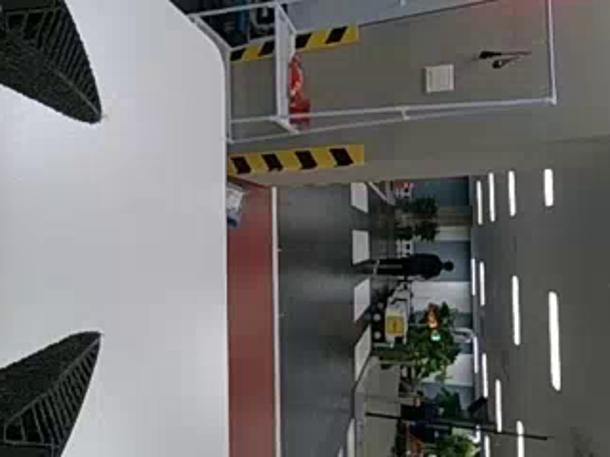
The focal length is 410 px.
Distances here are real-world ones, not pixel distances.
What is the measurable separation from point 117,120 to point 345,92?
1.909 meters

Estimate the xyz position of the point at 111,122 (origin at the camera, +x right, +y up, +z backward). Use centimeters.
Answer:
(-18.4, 10.1, -37.6)

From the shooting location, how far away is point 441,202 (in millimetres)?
10006

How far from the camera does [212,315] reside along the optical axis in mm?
551

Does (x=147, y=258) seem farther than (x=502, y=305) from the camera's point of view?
No

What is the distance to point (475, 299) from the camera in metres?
8.754

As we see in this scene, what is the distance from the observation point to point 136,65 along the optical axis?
41.2cm

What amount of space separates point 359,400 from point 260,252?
4571 mm

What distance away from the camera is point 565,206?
5.287 metres

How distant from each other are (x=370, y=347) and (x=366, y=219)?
2.571m

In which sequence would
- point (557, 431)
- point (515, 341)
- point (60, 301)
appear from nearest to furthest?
point (60, 301)
point (557, 431)
point (515, 341)

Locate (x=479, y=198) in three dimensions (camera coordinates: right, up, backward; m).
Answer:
(3.656, 0.628, -9.086)

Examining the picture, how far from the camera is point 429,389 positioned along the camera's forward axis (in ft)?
29.986

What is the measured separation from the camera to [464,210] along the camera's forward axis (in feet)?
32.283

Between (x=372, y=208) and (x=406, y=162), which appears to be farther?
(x=372, y=208)

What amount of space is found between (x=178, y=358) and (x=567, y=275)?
584.5 centimetres

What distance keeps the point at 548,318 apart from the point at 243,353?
5115 mm

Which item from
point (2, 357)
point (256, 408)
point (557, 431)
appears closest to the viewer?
point (2, 357)

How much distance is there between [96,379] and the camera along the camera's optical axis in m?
0.352

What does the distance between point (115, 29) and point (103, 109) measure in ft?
0.278

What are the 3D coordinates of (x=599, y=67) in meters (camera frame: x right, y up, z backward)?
(1.243, 0.685, -1.862)

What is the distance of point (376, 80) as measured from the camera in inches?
83.24

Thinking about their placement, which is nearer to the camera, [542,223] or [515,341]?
[542,223]
